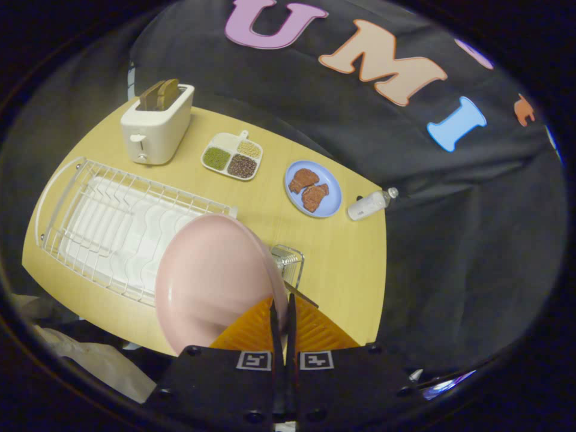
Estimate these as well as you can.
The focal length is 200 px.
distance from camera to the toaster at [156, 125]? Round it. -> 31 cm.
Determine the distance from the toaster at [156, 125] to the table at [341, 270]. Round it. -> 66 cm.
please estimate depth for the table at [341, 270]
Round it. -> 57 cm.
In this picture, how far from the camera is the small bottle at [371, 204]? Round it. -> 57 cm.
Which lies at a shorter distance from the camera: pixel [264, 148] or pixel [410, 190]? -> Pixel [264, 148].
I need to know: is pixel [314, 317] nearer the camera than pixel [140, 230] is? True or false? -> True.
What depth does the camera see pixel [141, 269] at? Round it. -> 33 cm.
